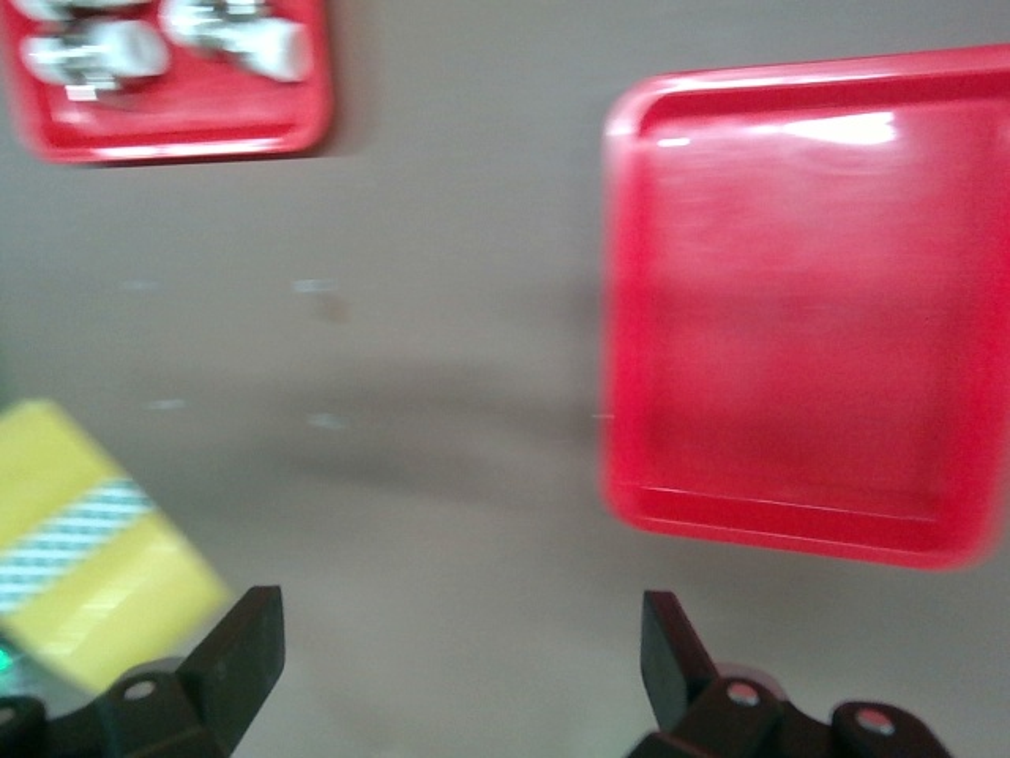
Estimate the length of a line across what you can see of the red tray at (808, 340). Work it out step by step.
Physical size ≈ 33.3 cm
Opposite edges: (808, 63), (808, 551)
Size in the image = 551 - 63 = 488 px
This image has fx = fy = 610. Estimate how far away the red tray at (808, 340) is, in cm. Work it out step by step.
Depth = focal length · physical size / size in the image = 610 · 33.3 / 488 = 41.6 cm
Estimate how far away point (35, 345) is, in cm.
69.7
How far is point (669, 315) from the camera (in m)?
0.460
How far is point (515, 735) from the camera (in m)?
0.635
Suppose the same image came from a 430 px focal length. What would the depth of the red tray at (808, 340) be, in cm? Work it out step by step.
Depth = focal length · physical size / size in the image = 430 · 33.3 / 488 = 29.3 cm
